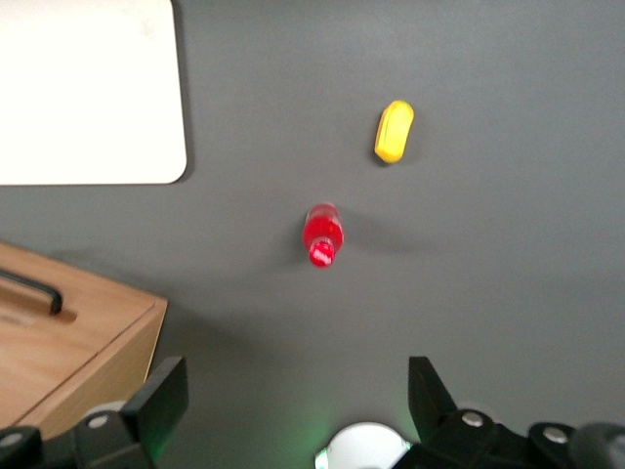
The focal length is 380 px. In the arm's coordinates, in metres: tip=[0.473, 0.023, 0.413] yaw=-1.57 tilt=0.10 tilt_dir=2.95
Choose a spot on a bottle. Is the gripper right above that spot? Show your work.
Bottle: at (322, 236)
Going straight down, the gripper lands at: (314, 222)
Offset right in the picture ~ 0.009 m
Offset up in the picture ~ -0.010 m
Picture right, in the arm's axes = (cos(yaw), sin(yaw)) = (cos(-1.57), sin(-1.57)) = (0.001, -1.000)
Picture up, in the arm's axes = (-sin(yaw), cos(yaw)) = (1.000, 0.001)
Move = offset right * picture right + offset up * picture up = 0.009 * (0.001, -1.000) + (-0.010) * (1.000, 0.001) = (-0.010, -0.009) m
Goal = tip + move = (0.473, 0.023) + (-0.010, -0.009) = (0.463, 0.014) m
Distance to move = sqrt((-0.010)**2 + (-0.009)**2) = 0.013 m
Lined up (within 0.02 m)? 0.013 < 0.02, so yes
